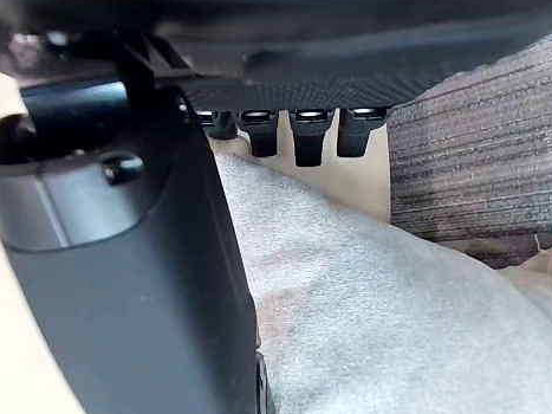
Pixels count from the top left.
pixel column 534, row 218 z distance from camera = 56.2 cm
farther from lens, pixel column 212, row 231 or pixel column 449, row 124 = Pixel column 449, row 124
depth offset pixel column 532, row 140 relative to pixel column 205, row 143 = 50.8 cm
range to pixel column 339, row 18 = 4.7 cm
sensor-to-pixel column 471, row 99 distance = 63.4 cm
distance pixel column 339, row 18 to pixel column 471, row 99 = 69.7 cm
